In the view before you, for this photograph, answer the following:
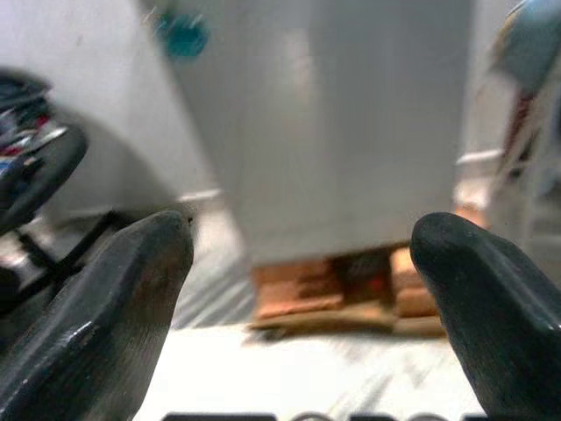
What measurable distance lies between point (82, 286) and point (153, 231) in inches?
0.78

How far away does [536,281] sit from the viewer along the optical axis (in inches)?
2.51

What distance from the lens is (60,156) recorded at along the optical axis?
36.75 inches

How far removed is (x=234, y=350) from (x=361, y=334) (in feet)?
1.037

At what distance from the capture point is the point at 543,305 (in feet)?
0.196

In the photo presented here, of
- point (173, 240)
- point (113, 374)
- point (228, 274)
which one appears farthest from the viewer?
point (228, 274)

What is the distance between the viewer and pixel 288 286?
0.921m

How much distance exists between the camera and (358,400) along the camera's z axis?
75.2cm

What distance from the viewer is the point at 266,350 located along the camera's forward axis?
0.873 metres

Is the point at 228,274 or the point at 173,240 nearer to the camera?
the point at 173,240

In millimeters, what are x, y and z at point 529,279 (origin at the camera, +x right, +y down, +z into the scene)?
(45, 12, 64)

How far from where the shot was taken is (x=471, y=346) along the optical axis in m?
0.077

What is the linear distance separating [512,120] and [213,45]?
770 mm

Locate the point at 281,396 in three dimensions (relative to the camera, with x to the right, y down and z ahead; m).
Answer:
(-0.001, 0.411, 0.791)

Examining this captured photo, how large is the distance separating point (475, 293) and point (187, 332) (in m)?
0.988

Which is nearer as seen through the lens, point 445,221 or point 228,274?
point 445,221

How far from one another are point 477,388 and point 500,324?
2.0cm

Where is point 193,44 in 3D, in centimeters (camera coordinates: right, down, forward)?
(-12.8, -24.1, 51.4)

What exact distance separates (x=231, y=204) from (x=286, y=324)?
1.130 ft

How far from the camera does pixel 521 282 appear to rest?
64 mm

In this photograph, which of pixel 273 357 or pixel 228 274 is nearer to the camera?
pixel 273 357

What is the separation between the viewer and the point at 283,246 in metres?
0.788

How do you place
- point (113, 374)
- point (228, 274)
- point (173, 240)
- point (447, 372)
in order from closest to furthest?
point (113, 374)
point (173, 240)
point (447, 372)
point (228, 274)
